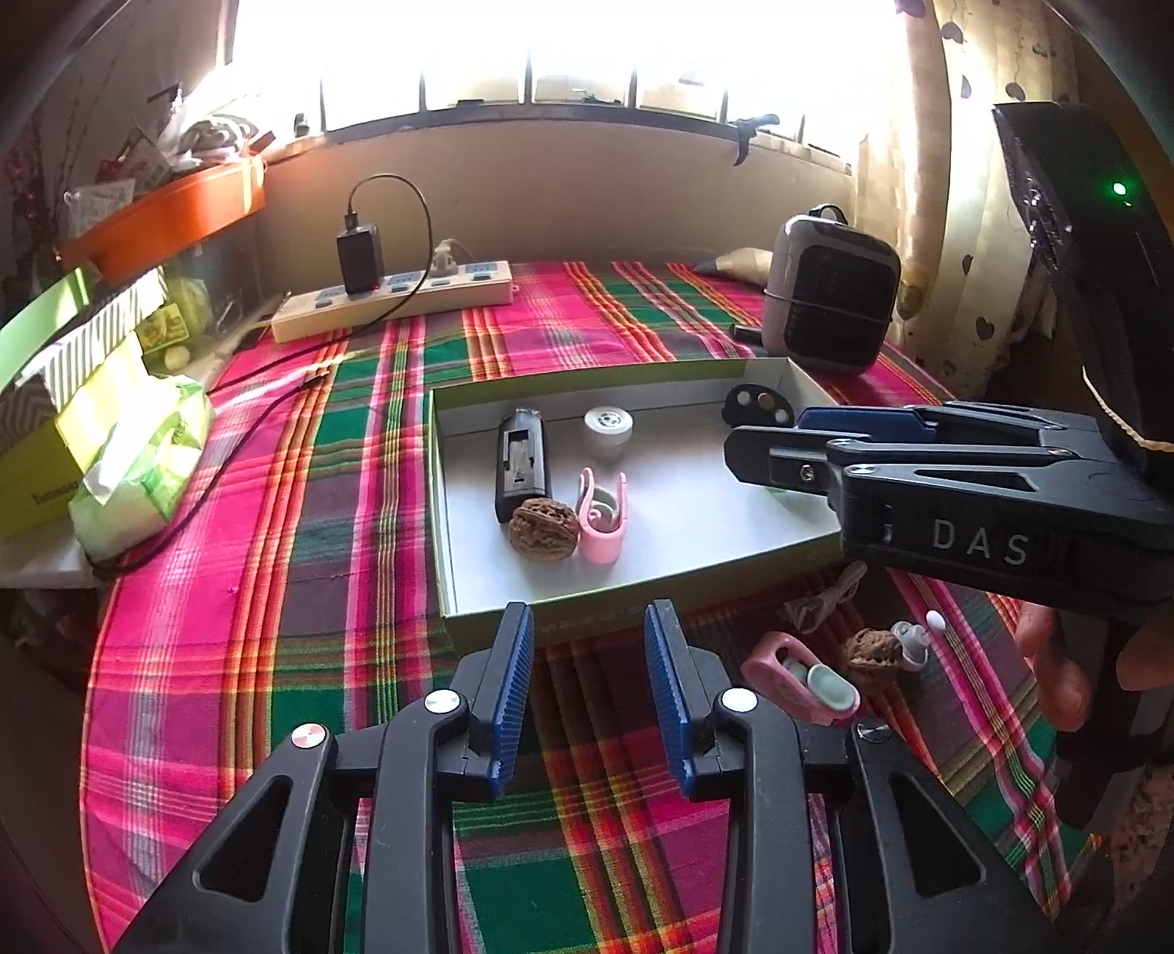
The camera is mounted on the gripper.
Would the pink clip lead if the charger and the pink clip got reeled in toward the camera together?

Yes.

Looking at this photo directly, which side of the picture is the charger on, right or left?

Left.

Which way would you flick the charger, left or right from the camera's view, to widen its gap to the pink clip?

Left.

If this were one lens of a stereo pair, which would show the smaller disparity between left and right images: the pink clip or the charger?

The charger.

